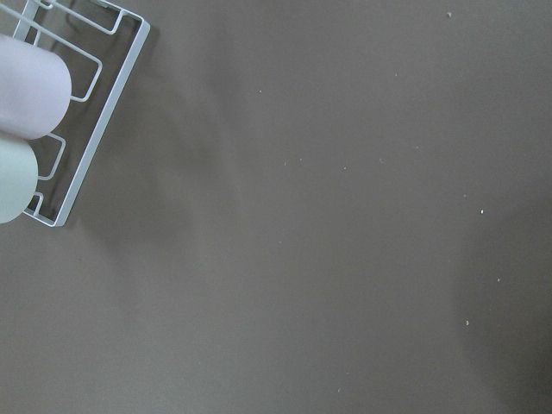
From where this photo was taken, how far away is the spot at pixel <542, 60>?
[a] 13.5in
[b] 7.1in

a

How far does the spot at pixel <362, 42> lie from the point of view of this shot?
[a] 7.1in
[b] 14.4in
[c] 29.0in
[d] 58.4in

b

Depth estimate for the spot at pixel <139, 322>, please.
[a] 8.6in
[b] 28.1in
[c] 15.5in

c

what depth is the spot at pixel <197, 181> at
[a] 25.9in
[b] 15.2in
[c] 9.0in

b

